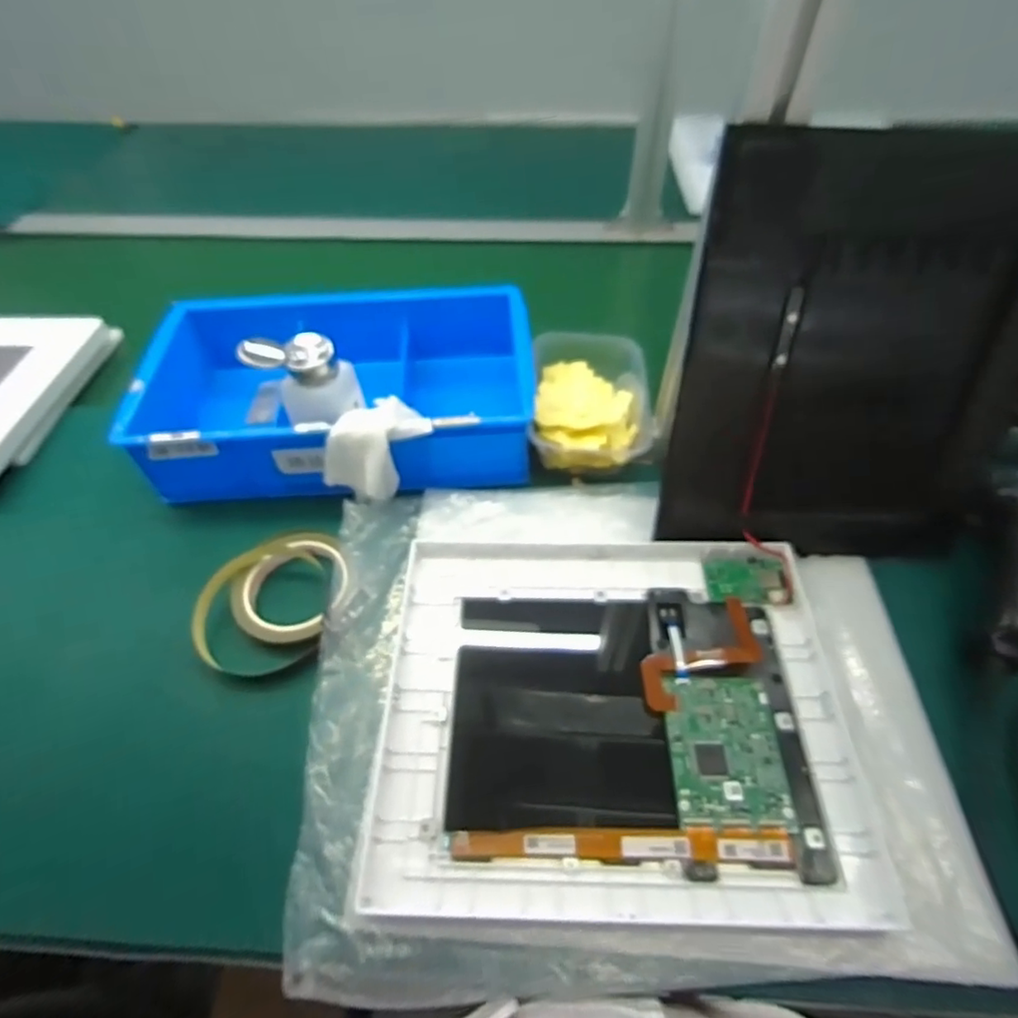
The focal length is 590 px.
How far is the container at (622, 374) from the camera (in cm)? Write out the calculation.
Endpoints: (591, 333), (591, 473)
Real size ~ 13.5 cm
Apparent size = 473 - 333 = 140 px
Depth = focal length * real size / apparent size = 590 * 13.5 / 140 = 56.9 cm
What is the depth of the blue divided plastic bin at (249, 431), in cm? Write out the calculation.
Endpoints: (118, 407), (535, 386)
Real size ~ 40.7 cm
Apparent size = sqrt((535 - 118)**2 + (407 - 386)**2) = 418 px
Depth = focal length * real size / apparent size = 590 * 40.7 / 418 = 57.4 cm
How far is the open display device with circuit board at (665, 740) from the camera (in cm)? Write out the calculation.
Endpoints: (354, 886), (900, 886)
Real size ~ 37.9 cm
Apparent size = 900 - 354 = 546 px
Depth = focal length * real size / apparent size = 590 * 37.9 / 546 = 41.0 cm
